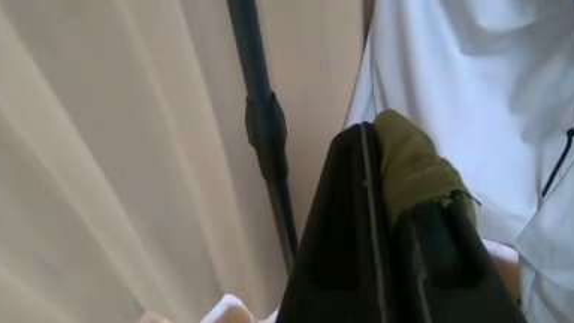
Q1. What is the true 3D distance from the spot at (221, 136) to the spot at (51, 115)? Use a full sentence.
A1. The spot at (221, 136) and the spot at (51, 115) are 0.229 metres apart.

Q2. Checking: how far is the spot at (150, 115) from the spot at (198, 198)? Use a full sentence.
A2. The 3D distance between the spot at (150, 115) and the spot at (198, 198) comes to 0.230 metres.

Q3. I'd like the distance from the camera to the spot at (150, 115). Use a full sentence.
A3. Measured from the camera, the spot at (150, 115) is 0.772 metres away.

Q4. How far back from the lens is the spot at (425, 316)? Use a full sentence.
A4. In this image, the depth of the spot at (425, 316) is roughly 0.079 metres.

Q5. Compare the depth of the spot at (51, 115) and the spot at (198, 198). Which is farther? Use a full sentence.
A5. In terms of distance to the camera, between the spot at (51, 115) and the spot at (198, 198) the larger belongs to the spot at (198, 198).

